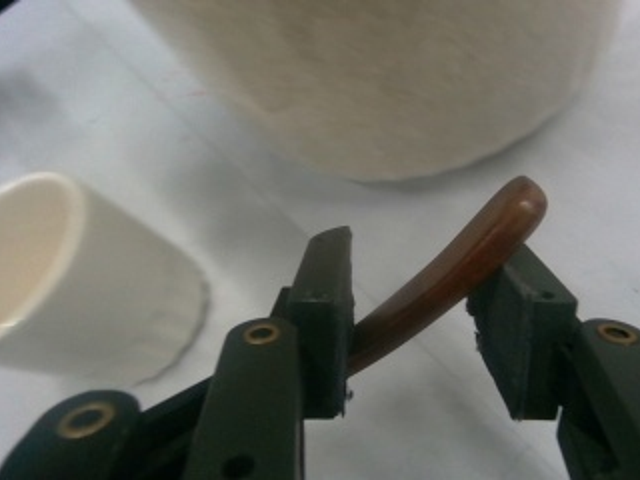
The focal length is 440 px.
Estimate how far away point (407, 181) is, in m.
0.183
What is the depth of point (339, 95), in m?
0.121
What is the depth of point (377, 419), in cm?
14.5
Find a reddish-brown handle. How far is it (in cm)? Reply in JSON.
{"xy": [499, 229], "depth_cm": 8.5}
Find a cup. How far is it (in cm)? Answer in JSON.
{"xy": [79, 293], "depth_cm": 13.0}
